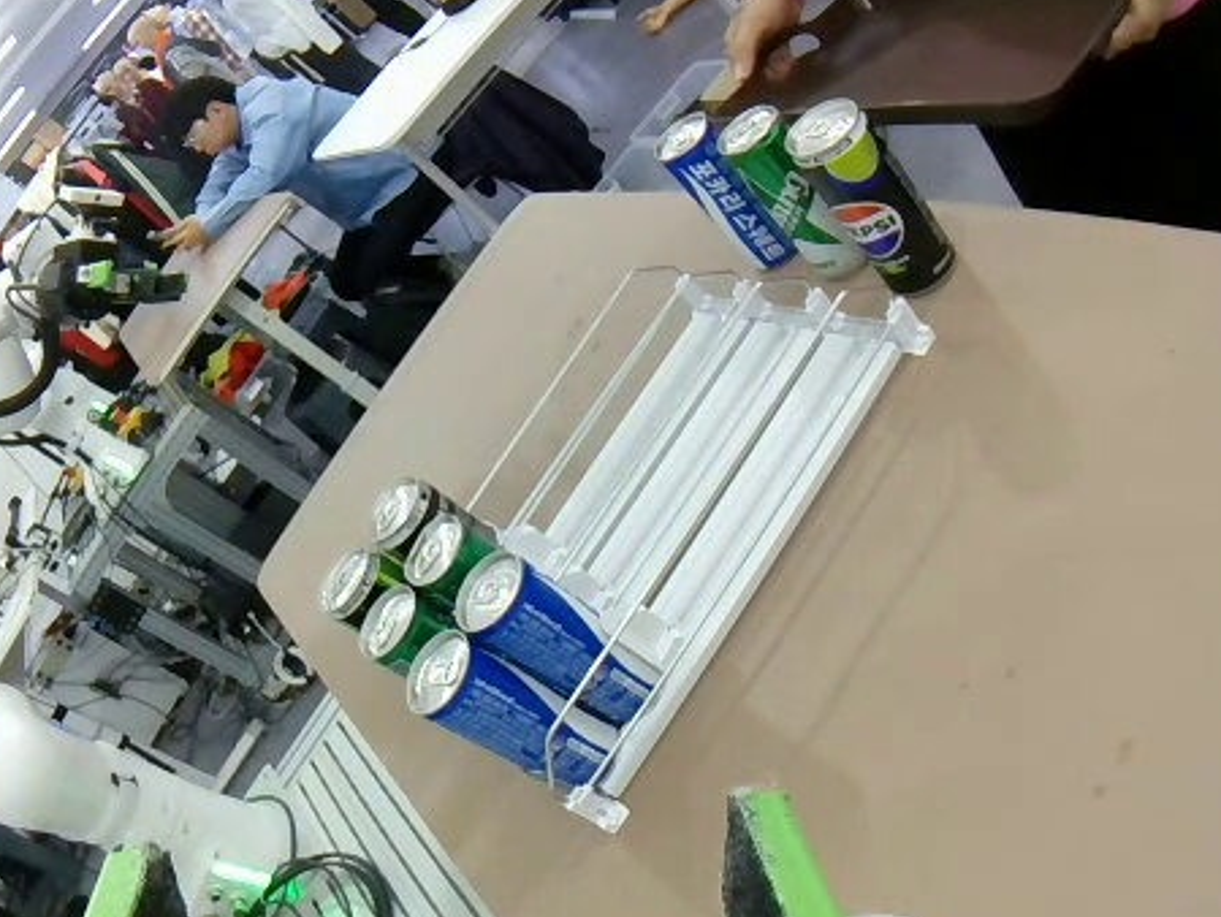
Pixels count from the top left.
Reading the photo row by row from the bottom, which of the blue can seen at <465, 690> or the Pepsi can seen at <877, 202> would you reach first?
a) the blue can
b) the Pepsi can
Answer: a
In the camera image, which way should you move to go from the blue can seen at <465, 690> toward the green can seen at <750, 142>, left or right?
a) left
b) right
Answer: b
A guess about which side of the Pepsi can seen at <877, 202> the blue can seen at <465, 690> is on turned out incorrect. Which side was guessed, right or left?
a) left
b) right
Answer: b
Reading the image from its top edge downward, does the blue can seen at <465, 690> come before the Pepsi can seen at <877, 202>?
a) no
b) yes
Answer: a
